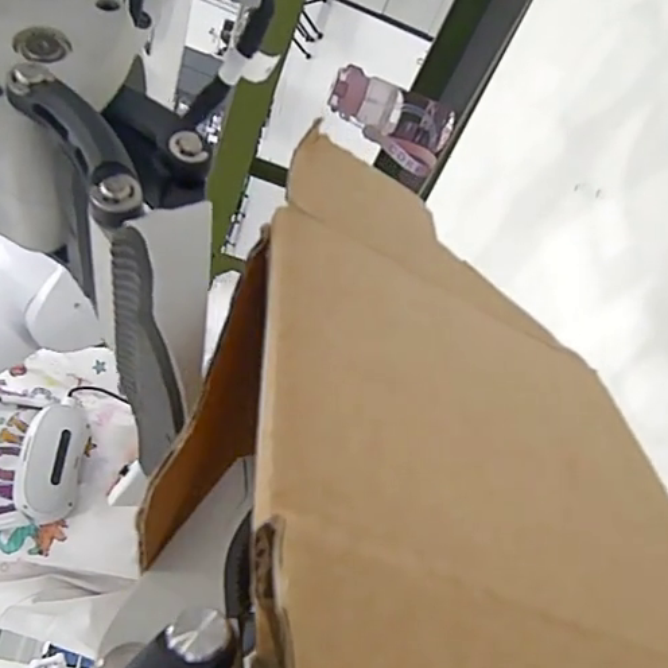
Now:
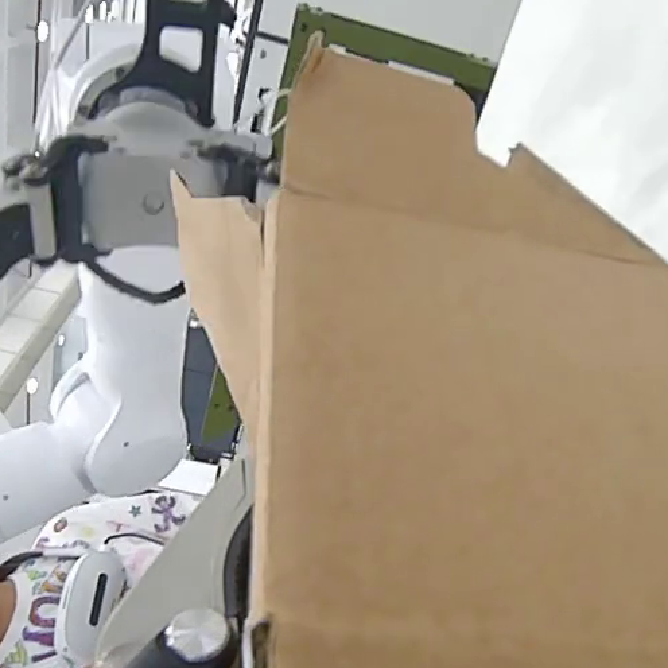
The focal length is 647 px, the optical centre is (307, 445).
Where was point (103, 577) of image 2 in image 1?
[66, 433]
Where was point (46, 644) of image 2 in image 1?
[5, 497]
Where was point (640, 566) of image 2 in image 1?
moved
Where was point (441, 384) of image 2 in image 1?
moved
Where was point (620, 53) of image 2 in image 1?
out of view
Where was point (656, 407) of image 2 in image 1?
moved
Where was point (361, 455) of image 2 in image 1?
moved
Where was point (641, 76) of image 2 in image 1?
out of view
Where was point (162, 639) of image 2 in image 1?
on the gripper
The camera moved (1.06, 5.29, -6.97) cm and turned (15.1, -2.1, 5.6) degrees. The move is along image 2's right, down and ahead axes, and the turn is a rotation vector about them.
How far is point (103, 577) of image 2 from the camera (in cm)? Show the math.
Same point in image 1: (66, 433)
Lens distortion: small
With the camera's turn undone = (66, 433) rotated by (-15.1, 2.1, -5.6) degrees = (93, 629)
Shift in y = 629 - 577 = 52 px
Pixels from centre = 629 - 445 = 184 px
Depth = (focal length * move down - pixels from centre * move ahead) / shift = (647 * 5.29 - 184 * (-6.97)) / 52 = (3422.63 - (-1282.48)) / 52 = 4705.11 / 52 = 90.5 cm
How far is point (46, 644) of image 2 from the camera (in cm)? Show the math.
Same point in image 1: (5, 497)
Lens distortion: small
With the camera's turn undone = (5, 497) rotated by (-15.1, 2.1, -5.6) degrees = (31, 704)
Shift in y = 704 - 644 = 60 px
Pixels from centre = 704 - 445 = 259 px
Depth = (focal length * move down - pixels from centre * move ahead) / shift = (647 * 5.29 - 259 * (-6.97)) / 60 = (3422.63 - (-1805.23)) / 60 = 5227.86 / 60 = 87.1 cm
